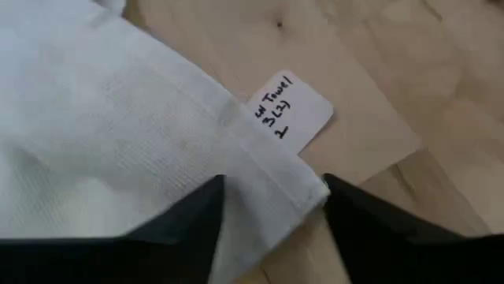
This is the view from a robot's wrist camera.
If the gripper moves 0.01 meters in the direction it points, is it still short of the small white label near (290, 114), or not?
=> yep
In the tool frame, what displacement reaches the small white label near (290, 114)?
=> right: 0.008 meters, up: 0.026 meters, forward: 0.021 meters
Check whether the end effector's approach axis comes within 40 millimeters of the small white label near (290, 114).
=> yep
